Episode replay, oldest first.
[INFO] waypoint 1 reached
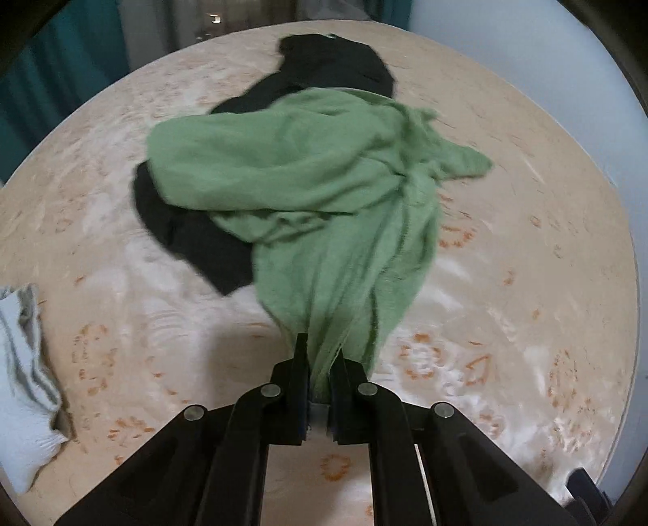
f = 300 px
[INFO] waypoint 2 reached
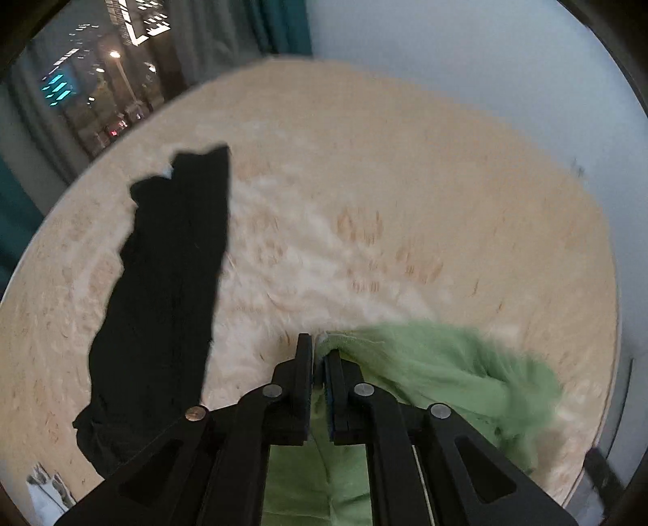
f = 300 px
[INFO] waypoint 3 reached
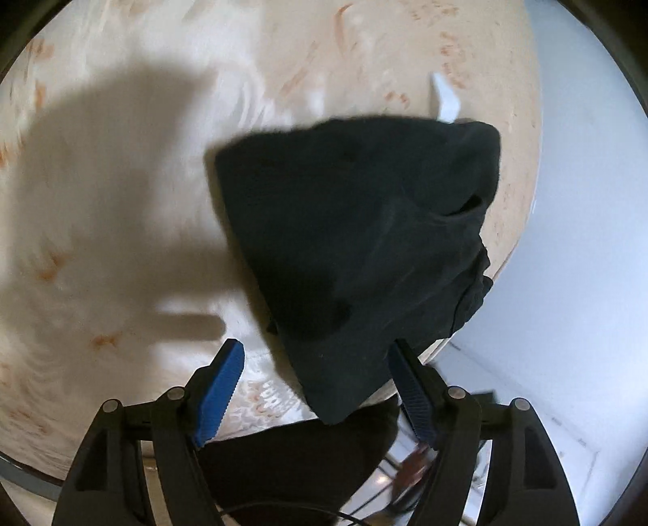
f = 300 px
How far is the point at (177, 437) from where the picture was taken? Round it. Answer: Approx. 6 cm.
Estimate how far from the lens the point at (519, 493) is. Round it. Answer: Approx. 4 cm.
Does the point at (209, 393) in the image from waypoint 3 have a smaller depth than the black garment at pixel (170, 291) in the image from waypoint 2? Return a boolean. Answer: True
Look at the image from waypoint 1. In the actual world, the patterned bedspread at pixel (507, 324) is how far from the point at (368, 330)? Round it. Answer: Approx. 10 cm.
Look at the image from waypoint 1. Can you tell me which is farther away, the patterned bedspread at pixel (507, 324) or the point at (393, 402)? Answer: The patterned bedspread at pixel (507, 324).
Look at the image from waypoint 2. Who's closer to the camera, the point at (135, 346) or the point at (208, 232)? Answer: The point at (135, 346).
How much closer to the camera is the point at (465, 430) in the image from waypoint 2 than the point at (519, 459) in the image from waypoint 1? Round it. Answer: 7 cm.
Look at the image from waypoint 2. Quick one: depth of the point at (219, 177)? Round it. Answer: Approx. 31 cm.
